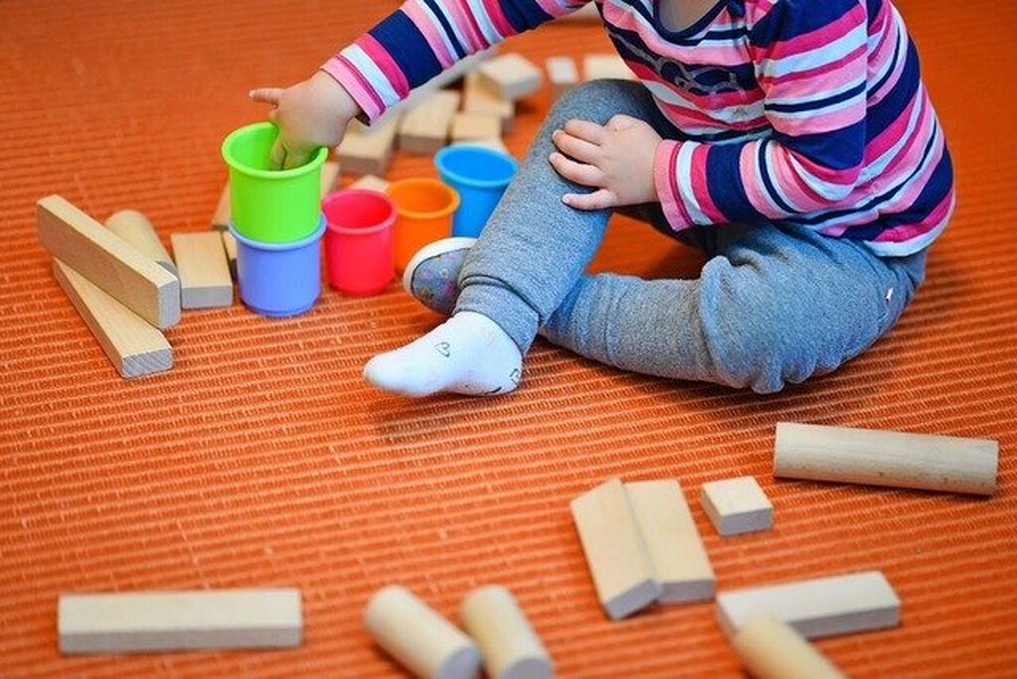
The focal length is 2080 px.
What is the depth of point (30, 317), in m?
1.653
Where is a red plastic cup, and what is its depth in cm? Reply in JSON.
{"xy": [359, 240], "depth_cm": 168.2}
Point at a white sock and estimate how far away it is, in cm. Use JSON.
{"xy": [452, 361], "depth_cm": 154.4}
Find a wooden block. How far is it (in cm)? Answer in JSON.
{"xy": [178, 620], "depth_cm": 137.0}
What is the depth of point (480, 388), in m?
1.579
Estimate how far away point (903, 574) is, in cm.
147.0
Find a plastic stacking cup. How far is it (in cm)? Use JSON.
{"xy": [270, 188], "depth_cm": 159.5}
